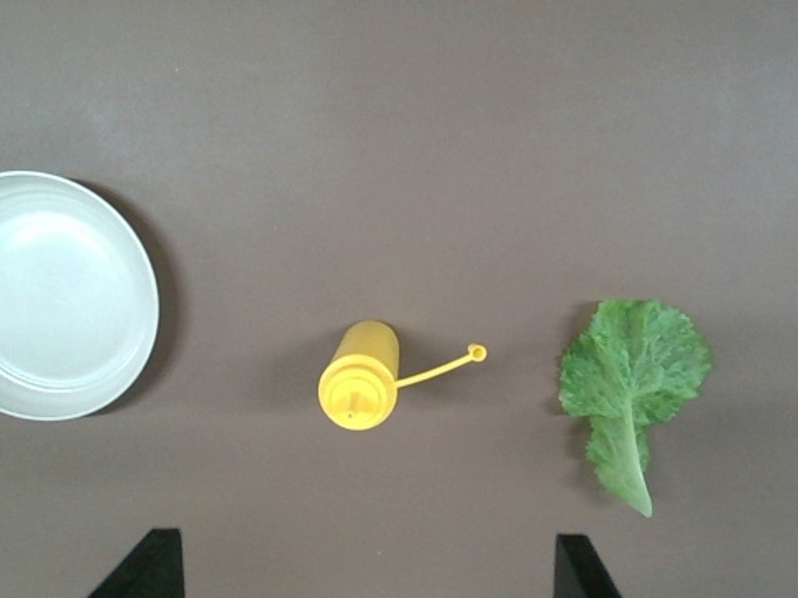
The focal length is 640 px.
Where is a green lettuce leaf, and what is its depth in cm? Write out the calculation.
Location: (639, 362)
Endpoints: (594, 466), (661, 303)
Span in the image = √((661 − 594)² + (466 − 303)²) = 176 px
Physical span ≈ 14.1 cm
Distance from the camera = focal length × physical span ÷ span in the image = 640 × 14.1 ÷ 176 = 51.3 cm
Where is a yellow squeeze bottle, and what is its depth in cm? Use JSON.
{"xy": [358, 383], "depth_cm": 37.5}
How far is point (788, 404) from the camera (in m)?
0.52
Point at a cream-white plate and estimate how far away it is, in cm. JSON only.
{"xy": [35, 298], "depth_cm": 51.6}
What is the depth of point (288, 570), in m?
0.56
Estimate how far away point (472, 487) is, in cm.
54.4
